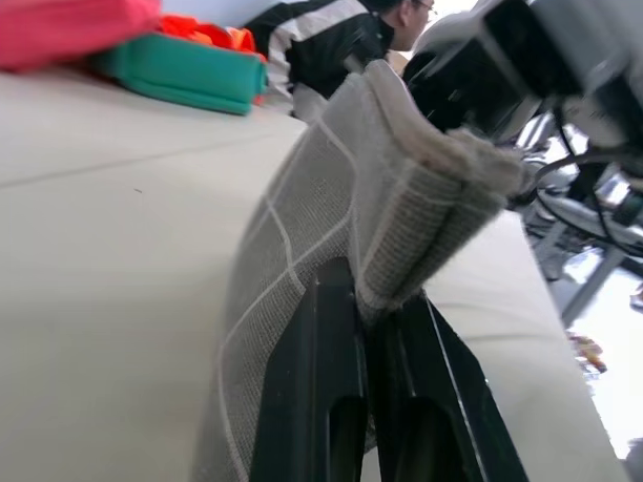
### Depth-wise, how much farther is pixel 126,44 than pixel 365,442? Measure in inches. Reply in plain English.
It's 17.5 inches deeper.

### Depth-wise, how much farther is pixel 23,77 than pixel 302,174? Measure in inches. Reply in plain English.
It's 10.8 inches deeper.

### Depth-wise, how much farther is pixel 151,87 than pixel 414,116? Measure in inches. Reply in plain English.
It's 18.3 inches deeper.

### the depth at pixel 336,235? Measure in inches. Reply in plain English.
Approximately 3.9 inches.

